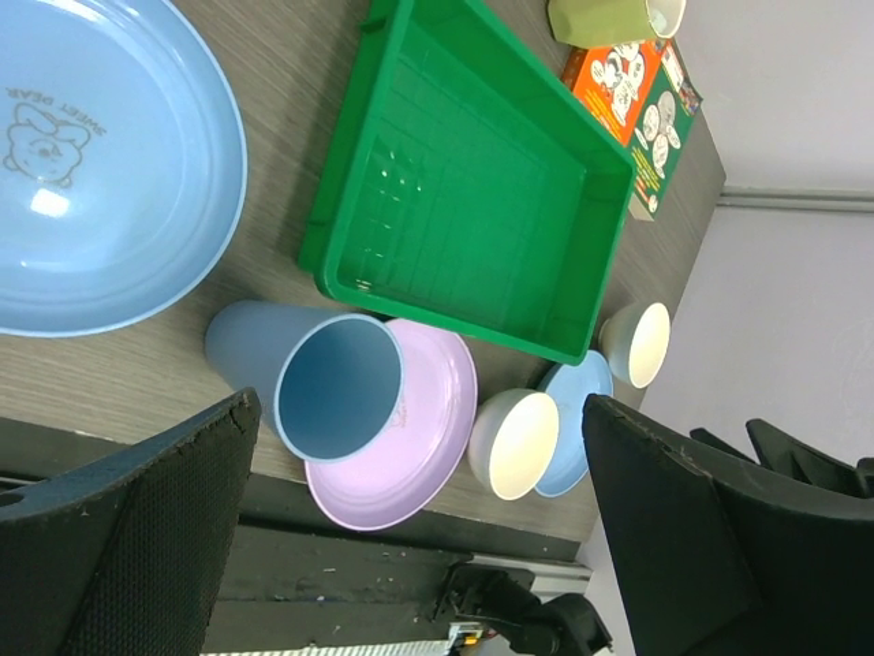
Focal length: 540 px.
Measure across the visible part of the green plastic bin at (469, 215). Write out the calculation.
Physical size ≈ 24.0 cm
Opposite edges: (436, 326), (516, 39)
Size in pixels = √((516 − 436)² + (326 − 39)²) = 298 px
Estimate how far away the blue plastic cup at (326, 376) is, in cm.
34.8
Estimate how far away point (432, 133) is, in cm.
46.8
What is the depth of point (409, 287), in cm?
48.5
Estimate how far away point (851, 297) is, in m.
0.829
